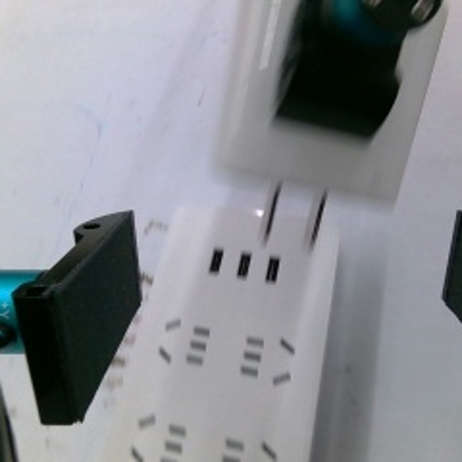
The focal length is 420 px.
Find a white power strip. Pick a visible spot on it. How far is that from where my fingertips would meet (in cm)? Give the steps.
Where the fingertips would meet: pixel (291, 258), depth ≈ 11.4 cm
White power strip: pixel (233, 355), depth ≈ 18.4 cm
Ahead = object depth − fingertip depth = 18.4 − 11.4 = 7.0 cm
Right of the fingertips ≈ -1.9 cm
Down from the fingertips ≈ 4.7 cm
Straight-line distance = √(ahead² + right² + down²) = √(7.0² + (-1.9)² + 4.7²) = 8.6 cm
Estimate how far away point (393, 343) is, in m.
0.203
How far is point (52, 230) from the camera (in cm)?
26.0
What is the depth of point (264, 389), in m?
0.177
